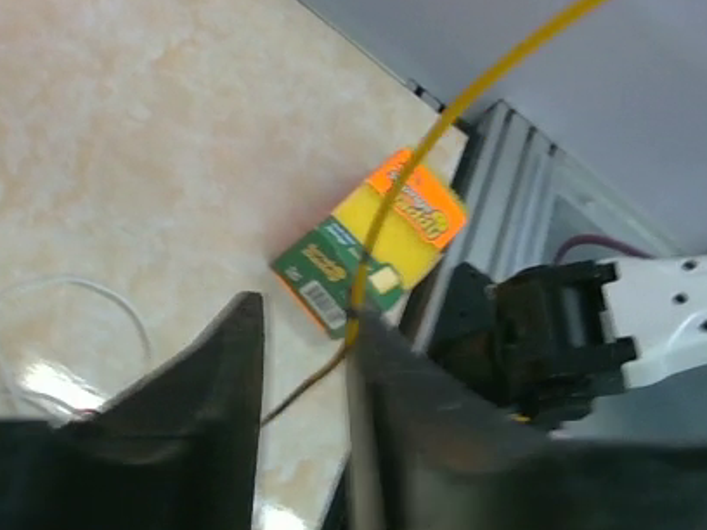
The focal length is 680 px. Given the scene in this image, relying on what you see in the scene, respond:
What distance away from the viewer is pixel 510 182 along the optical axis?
655 mm

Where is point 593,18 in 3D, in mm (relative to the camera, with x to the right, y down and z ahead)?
(209, -217, 596)

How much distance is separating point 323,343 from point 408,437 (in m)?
0.40

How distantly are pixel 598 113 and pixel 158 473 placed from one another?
681 mm

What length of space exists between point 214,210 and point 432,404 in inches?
15.67

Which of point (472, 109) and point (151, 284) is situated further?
point (472, 109)

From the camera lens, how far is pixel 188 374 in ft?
0.31

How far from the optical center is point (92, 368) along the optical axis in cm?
38.2

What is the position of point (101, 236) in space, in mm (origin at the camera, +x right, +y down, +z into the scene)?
(-158, -18, 413)

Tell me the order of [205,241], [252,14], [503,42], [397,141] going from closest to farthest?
[205,241] < [252,14] < [397,141] < [503,42]

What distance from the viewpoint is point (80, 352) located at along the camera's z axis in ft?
1.25

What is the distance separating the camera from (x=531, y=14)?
1.998 feet

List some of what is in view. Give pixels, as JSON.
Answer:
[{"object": "strand", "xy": [572, 11]}, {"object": "thin white cable", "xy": [94, 286]}]

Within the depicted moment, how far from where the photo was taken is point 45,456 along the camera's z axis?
0.04 m

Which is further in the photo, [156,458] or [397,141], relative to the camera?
[397,141]

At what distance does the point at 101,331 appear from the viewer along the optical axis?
0.39m

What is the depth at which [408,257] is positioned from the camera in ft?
1.49

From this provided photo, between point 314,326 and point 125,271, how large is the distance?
0.14m
